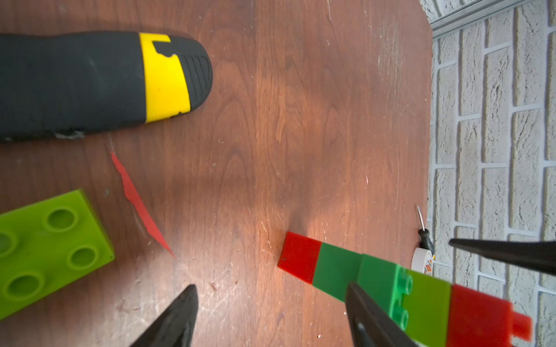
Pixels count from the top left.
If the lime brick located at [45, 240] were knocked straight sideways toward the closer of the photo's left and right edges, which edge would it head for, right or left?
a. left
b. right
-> a. left
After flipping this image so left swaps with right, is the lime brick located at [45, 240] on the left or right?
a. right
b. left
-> a. right
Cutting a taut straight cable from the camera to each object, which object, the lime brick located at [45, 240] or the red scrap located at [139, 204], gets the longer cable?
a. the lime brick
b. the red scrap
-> b. the red scrap
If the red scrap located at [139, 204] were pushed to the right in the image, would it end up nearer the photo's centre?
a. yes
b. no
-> a. yes
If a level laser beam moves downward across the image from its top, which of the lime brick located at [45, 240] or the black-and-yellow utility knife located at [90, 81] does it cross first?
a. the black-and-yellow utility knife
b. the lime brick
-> a. the black-and-yellow utility knife
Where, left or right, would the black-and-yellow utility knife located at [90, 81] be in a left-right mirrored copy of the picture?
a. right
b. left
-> a. right
